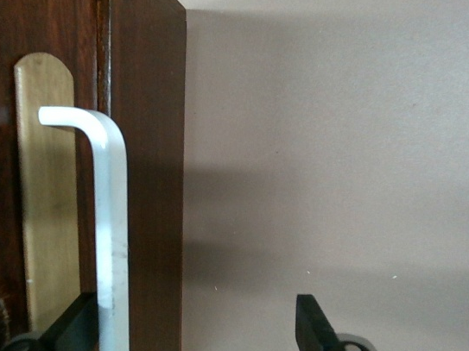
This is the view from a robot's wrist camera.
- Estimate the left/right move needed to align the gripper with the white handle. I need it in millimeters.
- 33 millimeters left
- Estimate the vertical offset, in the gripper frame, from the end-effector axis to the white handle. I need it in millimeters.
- 85 millimeters up
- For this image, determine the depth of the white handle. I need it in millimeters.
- 126 millimeters
